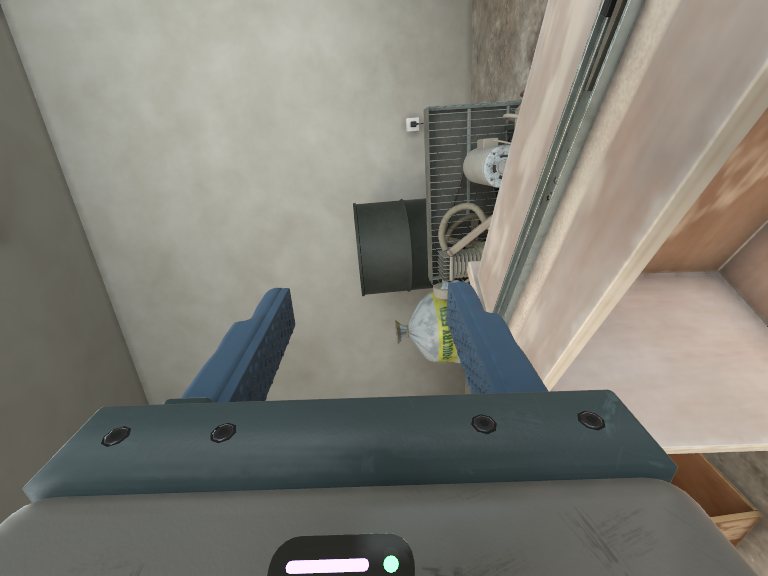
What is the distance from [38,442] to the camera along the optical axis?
6.630ft

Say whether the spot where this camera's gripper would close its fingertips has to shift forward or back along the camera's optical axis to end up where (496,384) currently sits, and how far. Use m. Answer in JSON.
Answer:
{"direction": "back", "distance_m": 0.066}

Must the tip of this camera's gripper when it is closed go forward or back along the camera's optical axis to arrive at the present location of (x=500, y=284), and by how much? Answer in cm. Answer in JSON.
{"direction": "forward", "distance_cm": 21.0}

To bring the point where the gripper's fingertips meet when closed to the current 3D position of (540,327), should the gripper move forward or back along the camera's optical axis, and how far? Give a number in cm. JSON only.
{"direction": "forward", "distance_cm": 11.7}

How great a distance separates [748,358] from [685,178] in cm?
37.8

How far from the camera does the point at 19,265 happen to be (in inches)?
79.18

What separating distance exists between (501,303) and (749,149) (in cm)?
27.1

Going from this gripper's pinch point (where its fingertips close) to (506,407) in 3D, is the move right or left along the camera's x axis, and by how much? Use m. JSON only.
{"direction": "right", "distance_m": 0.031}

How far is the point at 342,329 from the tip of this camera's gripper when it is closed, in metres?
2.84

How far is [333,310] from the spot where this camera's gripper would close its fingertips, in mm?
2764

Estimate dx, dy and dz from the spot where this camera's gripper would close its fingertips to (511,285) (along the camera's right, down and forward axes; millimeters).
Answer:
(128, -10, 174)

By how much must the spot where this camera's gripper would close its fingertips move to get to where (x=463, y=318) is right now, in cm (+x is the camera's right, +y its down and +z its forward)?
(3.6, 0.4, -3.3)

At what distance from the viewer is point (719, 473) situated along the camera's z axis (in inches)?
35.53

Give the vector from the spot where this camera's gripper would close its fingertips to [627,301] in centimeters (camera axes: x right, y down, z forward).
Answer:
(30.6, 0.9, 27.0)

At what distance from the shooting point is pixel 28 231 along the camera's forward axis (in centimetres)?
208.6

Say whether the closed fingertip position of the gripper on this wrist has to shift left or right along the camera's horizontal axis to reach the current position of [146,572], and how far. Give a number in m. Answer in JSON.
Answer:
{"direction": "left", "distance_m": 0.025}

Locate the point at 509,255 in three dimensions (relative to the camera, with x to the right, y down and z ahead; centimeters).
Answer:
(12.2, -3.2, 34.4)

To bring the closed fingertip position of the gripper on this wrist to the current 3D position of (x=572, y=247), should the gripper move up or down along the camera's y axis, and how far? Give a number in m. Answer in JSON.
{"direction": "up", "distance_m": 0.034}

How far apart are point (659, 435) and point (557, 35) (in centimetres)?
35.1

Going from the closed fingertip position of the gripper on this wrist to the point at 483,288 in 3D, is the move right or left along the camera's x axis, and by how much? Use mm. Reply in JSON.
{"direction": "right", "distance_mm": 130}
